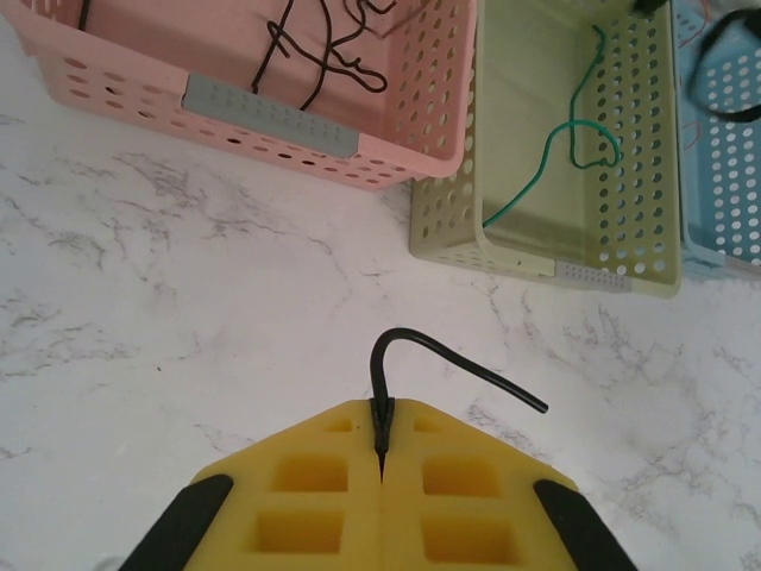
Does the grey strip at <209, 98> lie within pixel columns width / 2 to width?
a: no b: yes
a
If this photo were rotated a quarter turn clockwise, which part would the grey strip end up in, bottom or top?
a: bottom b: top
b
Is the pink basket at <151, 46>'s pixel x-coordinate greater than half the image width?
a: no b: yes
a
